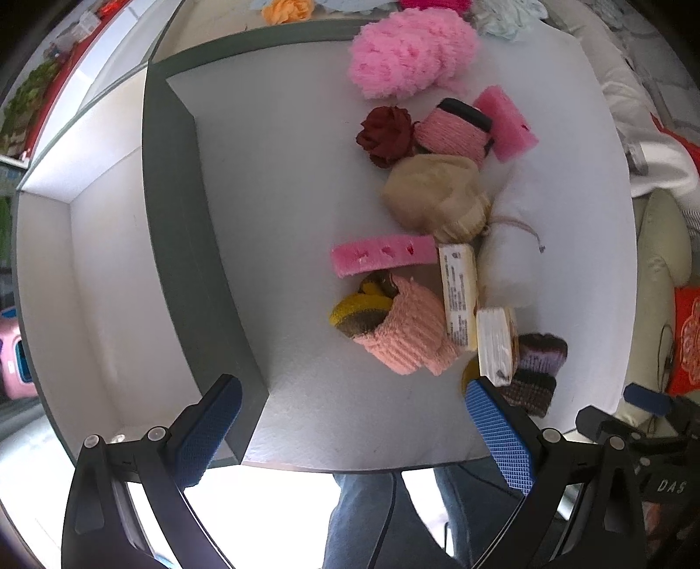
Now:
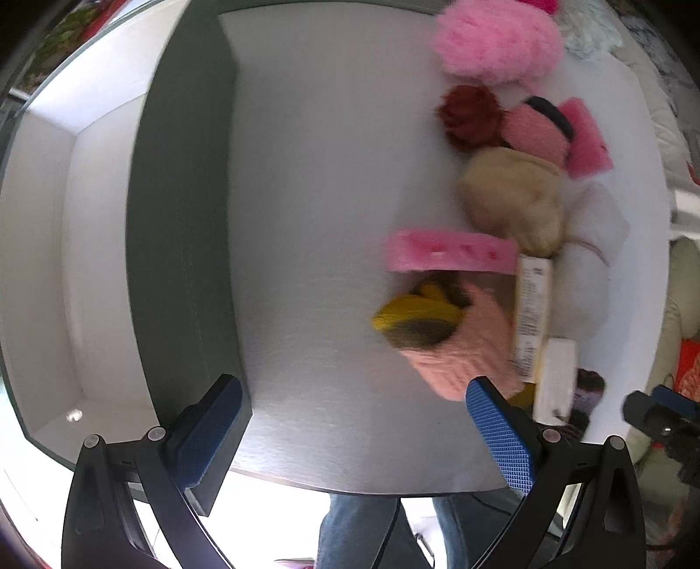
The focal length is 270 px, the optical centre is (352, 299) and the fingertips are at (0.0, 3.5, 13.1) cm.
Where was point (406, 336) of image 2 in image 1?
[352, 326]
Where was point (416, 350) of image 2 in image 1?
[361, 336]
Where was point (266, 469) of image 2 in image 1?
[271, 458]
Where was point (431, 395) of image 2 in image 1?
[389, 373]
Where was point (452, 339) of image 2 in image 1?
[385, 322]
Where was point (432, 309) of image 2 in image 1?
[368, 302]
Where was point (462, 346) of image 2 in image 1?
[393, 327]
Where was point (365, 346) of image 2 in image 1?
[331, 339]
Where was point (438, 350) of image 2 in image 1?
[376, 333]
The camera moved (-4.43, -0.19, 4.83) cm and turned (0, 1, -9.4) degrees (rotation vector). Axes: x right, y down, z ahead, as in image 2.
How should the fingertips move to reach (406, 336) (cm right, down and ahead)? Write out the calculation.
Match in image 1: (352, 326)
Lens distortion: small
Without the rotation = (352, 326) rotated by (0, -1, 9.4) degrees = (343, 325)
Parallax in x = 343 - 406 = -63 px
Pixels from centre = 343 - 352 = -9 px
Depth = (focal length · move right - pixels from centre · move ahead) / parallax = (270 · (-4.43) - (-9) · 4.83) / (-63) = (-1196.1 - (-43.47)) / (-63) = -1152.63 / (-63) = 18.3 cm
Right of the camera = (x - centre x) · depth / focal length = (406 - 352) · 18.3 / 270 = 3.7 cm
Down from the camera = (y - centre y) · depth / focal length = (336 - 299) · 18.3 / 270 = 2.5 cm
Offset = (right, down, depth) - fingertips = (3.7, 2.5, 18.3) - (0.0, 3.5, 13.1) = (3.7, -1.0, 5.2) cm
Between the fingers? no
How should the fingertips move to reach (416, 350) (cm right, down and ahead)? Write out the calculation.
Match in image 1: (361, 336)
Lens distortion: small
Without the rotation = (361, 336) rotated by (0, -1, 9.4) degrees = (350, 337)
Parallax in x = 350 - 416 = -66 px
Pixels from centre = 350 - 352 = -2 px
Depth = (focal length · move right - pixels from centre · move ahead) / parallax = (270 · (-4.43) - (-2) · 4.83) / (-66) = (-1196.1 - (-9.66)) / (-66) = -1186.44 / (-66) = 18.0 cm
Right of the camera ≈ 4.4 cm
Down from the camera ≈ 3.5 cm
Offset = (right, down, depth) - fingertips = (4.4, 3.5, 18.0) - (0.0, 3.5, 13.1) = (4.4, 0.0, 4.9) cm
Between the fingers? no
